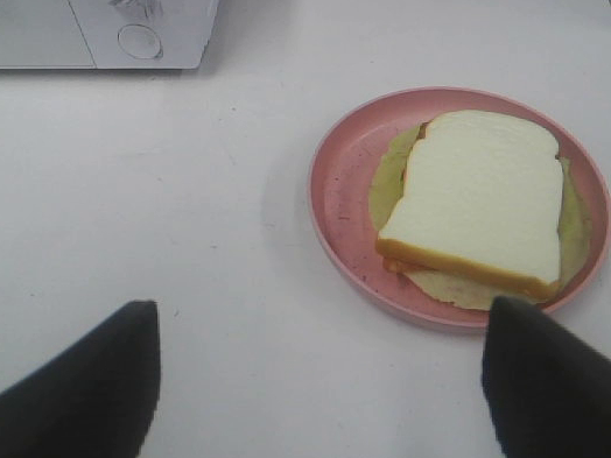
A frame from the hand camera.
Q: So is pixel (x=134, y=8) further from the camera than 70 cm, would you say? Return a boolean.
A: False
Q: So is pixel (x=289, y=195) further from the camera than 70 cm, would you say? Return a boolean.
A: False
Q: So is the sandwich at (x=480, y=197) further from the camera than 20 cm, would you say? Return a boolean.
A: True
Q: So is pixel (x=435, y=295) further from the camera than 53 cm, would you say? Return a boolean.
A: False
Q: So is the round pink plate at (x=339, y=170) further from the camera than 90 cm, would you say? Return a boolean.
A: False
